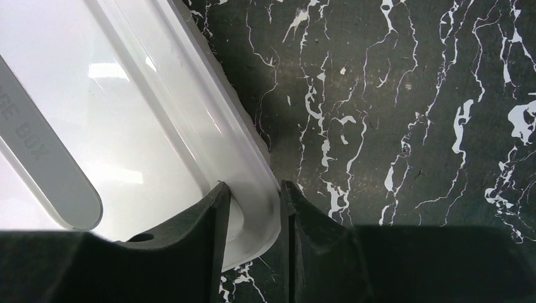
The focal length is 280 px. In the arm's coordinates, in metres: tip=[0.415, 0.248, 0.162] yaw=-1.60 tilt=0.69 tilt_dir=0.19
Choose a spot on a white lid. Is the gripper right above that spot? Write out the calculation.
White lid: at (107, 59)
Where the gripper would land: (254, 186)
Gap right in the picture ≈ -0.071 m
Gap up in the picture ≈ 0.067 m
Picture right, in the arm's axes = (cos(yaw), sin(yaw)) = (cos(-1.60), sin(-1.60)) = (-0.029, -1.000)
Picture up, in the arm's axes = (-sin(yaw), cos(yaw)) = (1.000, -0.029)
Move = gap right · picture right + gap up · picture up = -0.071 · (-0.029, -1.000) + 0.067 · (1.000, -0.029) = (0.069, 0.069) m
New position = tip + move = (0.415, 0.248) + (0.069, 0.069) = (0.484, 0.317) m
Distance to move = √(0.069² + 0.069²) = 0.098 m
Lined up (within 0.02 m)? 0.098 ≥ 0.02, so no
